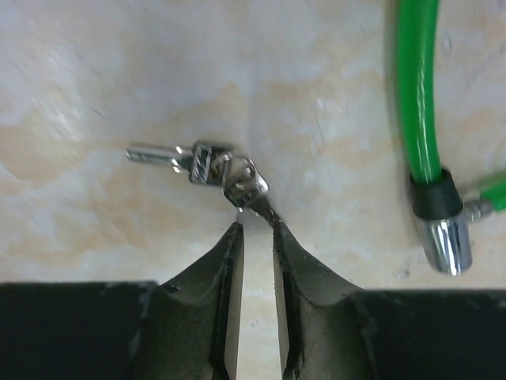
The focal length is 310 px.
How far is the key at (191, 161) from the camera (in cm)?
12.5
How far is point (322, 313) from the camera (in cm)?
4.3
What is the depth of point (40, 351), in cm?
3.1
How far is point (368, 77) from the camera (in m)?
0.122
